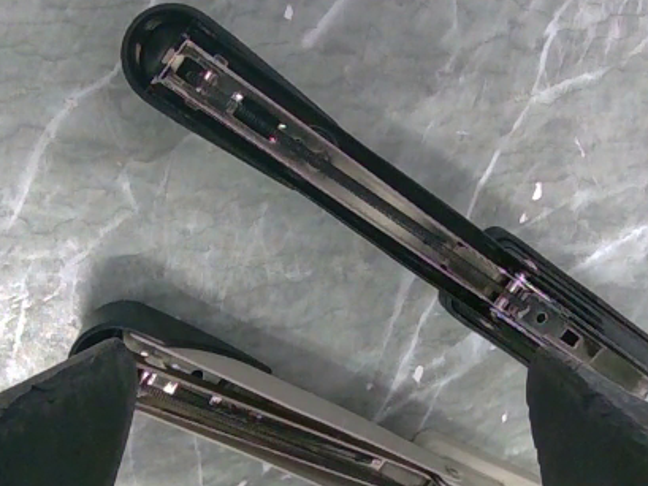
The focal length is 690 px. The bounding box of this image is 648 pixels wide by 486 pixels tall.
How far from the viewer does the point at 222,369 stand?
0.218 metres

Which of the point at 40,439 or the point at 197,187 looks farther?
the point at 197,187

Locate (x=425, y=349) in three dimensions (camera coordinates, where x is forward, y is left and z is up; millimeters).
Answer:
(261, -39, -41)

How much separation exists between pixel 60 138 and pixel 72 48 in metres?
0.026

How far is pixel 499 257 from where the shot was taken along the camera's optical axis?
0.228m

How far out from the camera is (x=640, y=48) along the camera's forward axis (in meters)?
0.242

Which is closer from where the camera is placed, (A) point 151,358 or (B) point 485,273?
(A) point 151,358

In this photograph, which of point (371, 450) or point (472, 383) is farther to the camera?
point (472, 383)

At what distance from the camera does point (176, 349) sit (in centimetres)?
21.3

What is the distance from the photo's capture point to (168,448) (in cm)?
24.8

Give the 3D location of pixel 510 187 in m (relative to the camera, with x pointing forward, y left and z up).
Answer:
(0.247, -0.068, 0.020)

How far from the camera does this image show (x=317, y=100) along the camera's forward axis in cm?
22.0

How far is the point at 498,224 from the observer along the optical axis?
0.251 metres

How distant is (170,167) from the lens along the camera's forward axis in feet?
0.705

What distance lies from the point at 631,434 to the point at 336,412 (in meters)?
0.159

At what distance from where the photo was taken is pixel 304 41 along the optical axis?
213mm

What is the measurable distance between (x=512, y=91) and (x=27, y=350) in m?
0.183

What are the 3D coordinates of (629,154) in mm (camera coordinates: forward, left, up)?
(255, -116, 34)

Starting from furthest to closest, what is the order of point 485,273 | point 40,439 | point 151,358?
1. point 485,273
2. point 151,358
3. point 40,439

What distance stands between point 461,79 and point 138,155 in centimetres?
10.8

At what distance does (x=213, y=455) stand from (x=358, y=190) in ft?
0.380

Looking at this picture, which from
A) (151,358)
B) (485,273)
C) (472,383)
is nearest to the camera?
(151,358)

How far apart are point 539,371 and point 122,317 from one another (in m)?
0.128
